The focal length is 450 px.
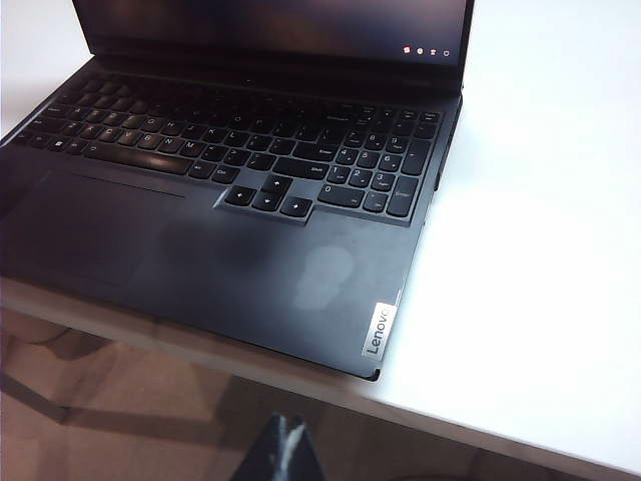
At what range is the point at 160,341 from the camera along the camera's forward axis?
0.273 m

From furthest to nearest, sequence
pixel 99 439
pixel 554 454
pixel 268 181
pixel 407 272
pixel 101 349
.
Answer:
pixel 101 349
pixel 99 439
pixel 268 181
pixel 407 272
pixel 554 454

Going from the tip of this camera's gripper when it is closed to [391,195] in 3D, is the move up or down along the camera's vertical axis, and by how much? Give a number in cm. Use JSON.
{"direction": "up", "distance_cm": 6.5}

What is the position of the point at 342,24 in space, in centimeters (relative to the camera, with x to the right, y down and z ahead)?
(1.2, -16.4, 34.9)

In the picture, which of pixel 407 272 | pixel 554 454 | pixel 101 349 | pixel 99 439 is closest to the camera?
pixel 554 454

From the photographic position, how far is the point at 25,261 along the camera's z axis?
0.972 ft

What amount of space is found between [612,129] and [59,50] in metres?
0.560

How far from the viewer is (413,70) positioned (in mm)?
353

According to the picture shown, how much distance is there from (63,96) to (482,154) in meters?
0.369

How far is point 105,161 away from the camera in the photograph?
35.2 cm

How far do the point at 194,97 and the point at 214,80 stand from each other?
2.7cm

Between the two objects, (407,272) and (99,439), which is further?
(99,439)

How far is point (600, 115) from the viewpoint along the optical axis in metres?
0.348

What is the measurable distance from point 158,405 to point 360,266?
0.928 metres

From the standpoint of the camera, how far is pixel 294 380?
0.249 meters

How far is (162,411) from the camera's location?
1016 millimetres

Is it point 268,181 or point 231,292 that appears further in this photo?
point 268,181

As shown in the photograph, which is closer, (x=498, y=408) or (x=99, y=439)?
(x=498, y=408)

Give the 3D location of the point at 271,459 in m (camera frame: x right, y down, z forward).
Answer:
(-0.010, 0.039, 0.081)

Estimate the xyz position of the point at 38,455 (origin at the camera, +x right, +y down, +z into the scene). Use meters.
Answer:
(-0.620, 0.466, 0.979)

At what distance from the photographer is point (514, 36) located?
16.87 inches

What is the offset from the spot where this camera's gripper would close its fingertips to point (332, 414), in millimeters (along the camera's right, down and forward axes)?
(21, 337, 880)

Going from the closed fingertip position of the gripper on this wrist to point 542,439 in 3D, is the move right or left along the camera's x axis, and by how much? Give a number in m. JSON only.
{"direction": "right", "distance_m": 0.110}

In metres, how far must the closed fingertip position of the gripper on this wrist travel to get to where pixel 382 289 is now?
0.162

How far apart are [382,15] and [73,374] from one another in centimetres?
110.9

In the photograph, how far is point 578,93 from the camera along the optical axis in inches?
14.45

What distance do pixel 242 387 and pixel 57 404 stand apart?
43.3 cm
